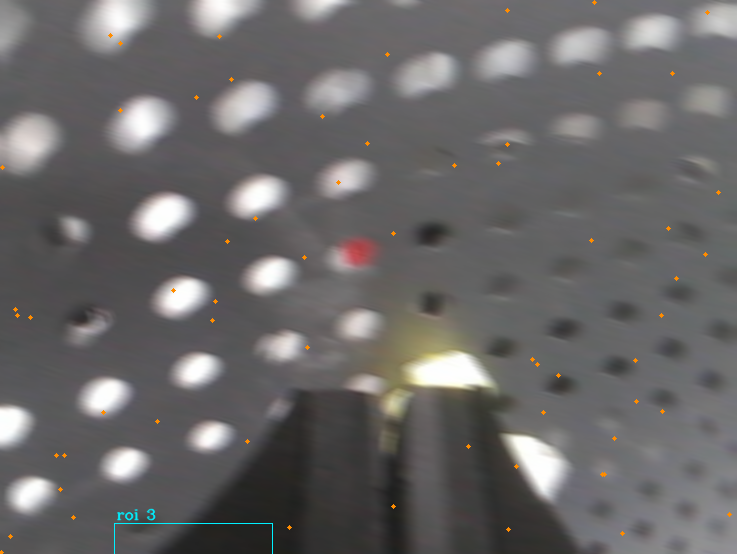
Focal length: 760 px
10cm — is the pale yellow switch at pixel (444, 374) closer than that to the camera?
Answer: no
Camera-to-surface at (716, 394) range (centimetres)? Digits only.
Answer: 21.0
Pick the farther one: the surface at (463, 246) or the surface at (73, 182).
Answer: surface at (463, 246)
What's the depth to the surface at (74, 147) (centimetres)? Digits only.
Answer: 12.2
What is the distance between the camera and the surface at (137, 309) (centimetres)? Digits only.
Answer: 13.8
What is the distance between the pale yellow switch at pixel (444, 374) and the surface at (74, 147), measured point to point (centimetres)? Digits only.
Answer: 8.7
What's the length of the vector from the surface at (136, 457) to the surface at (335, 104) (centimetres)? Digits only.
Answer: 7.9
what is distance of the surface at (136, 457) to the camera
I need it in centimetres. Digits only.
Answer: 15.2
